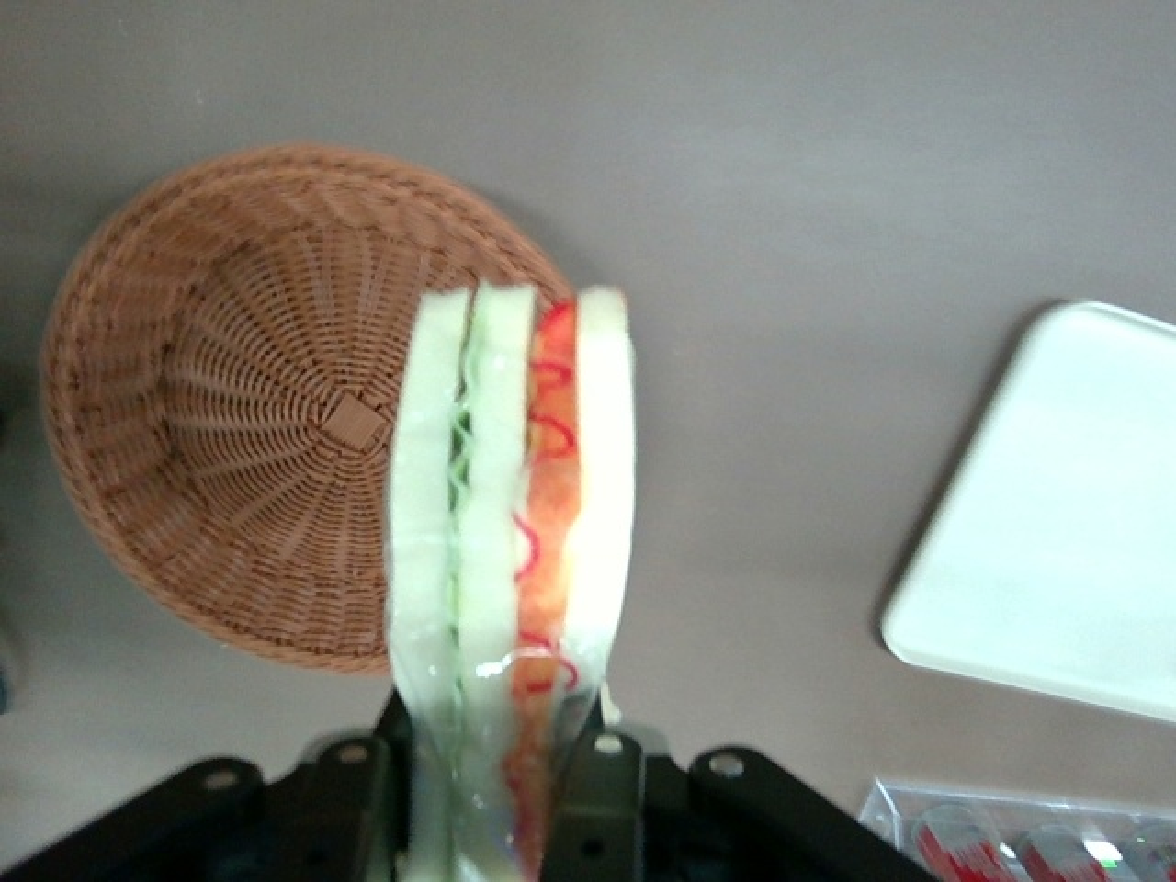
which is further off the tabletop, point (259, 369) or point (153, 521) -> point (153, 521)
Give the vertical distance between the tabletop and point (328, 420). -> around 1.9 centimetres
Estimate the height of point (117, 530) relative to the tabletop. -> around 5.7 centimetres
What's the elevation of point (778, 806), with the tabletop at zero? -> around 34.0 centimetres
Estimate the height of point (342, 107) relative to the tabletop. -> around 0.0 centimetres
